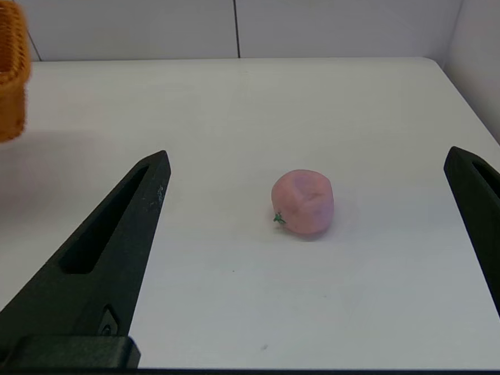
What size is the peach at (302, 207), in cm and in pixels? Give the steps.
True size: about 6.9 cm
Edges: (302, 169), (302, 234)
Apparent size = 234 - 169 = 65 px
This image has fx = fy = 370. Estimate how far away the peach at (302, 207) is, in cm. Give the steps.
Depth = focal length * true size / apparent size = 370 * 6.9 / 65 = 39.3 cm
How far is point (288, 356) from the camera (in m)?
0.301
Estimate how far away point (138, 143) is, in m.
0.524
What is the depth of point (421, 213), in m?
0.411
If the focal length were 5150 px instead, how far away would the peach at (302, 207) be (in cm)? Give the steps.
Depth = focal length * true size / apparent size = 5150 * 6.9 / 65 = 546.7 cm
